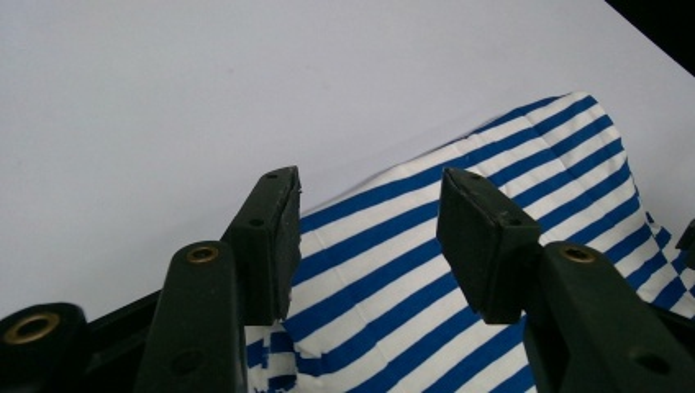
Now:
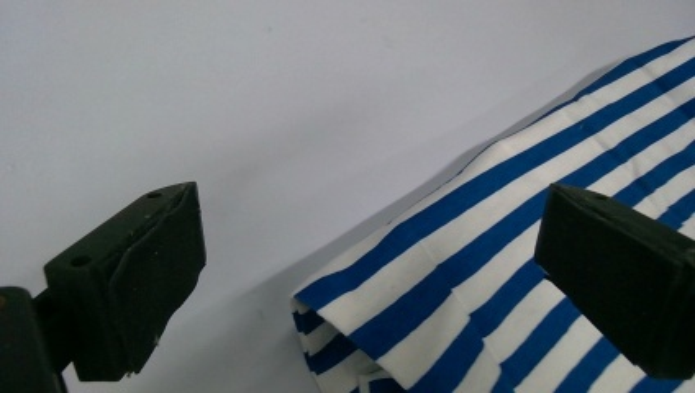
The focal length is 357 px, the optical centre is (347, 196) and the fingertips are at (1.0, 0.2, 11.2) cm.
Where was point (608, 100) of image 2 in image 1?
[493, 139]
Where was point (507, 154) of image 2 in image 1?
[401, 175]
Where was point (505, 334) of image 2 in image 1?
[375, 303]
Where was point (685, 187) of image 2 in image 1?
[547, 209]
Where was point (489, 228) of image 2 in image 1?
[372, 227]
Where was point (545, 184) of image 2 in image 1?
[430, 199]
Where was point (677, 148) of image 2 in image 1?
[542, 178]
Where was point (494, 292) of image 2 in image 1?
[369, 272]
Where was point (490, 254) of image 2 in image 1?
[370, 245]
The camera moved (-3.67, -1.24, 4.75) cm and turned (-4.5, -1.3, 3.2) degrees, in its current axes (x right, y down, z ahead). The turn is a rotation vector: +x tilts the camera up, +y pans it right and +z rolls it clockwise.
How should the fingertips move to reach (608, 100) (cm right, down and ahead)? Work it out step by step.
In image 1: (493, 139)
Lens distortion: small
With the camera's turn undone = (493, 139) rotated by (4.5, 1.3, -3.2) degrees = (501, 101)
Parallax in x = 501 - 608 = -107 px
Pixels from centre = 501 - 347 = 154 px
Depth = (focal length * move right - pixels from centre * move ahead) / parallax = (357 * (-3.67) - 154 * 4.75) / (-107) = (-1310.19 - 731.5) / (-107) = -2041.69 / (-107) = 19.1 cm
Right of the camera ≈ 14.2 cm
Down from the camera ≈ -5.2 cm
From the fingertips = (right, down, depth) - fingertips = (14.2, -5.2, 19.1) - (1.0, 0.2, 11.2) = (13.2, -5.4, 7.9) cm
Between the fingers? no
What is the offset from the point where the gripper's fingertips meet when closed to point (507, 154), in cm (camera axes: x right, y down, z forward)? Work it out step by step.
In image 1: (401, 175)
Lens distortion: small
With the camera's turn undone = (401, 175) rotated by (4.5, 1.3, -3.2) degrees = (408, 143)
Parallax in x = 408 - 507 = -99 px
Pixels from centre = 408 - 347 = 61 px
Depth = (focal length * move right - pixels from centre * move ahead) / parallax = (357 * (-3.67) - 61 * 4.75) / (-99) = (-1310.19 - 289.75) / (-99) = -1599.94 / (-99) = 16.2 cm
Right of the camera = (x - centre x) * depth / focal length = (507 - 347) * 16.2 / 357 = 7.3 cm
Down from the camera = (y - centre y) * depth / focal length = (154 - 196) * 16.2 / 357 = -1.9 cm
From the fingertips = (right, down, depth) - fingertips = (7.3, -1.9, 16.2) - (1.0, 0.2, 11.2) = (6.3, -2.1, 5.0) cm
Between the fingers? no
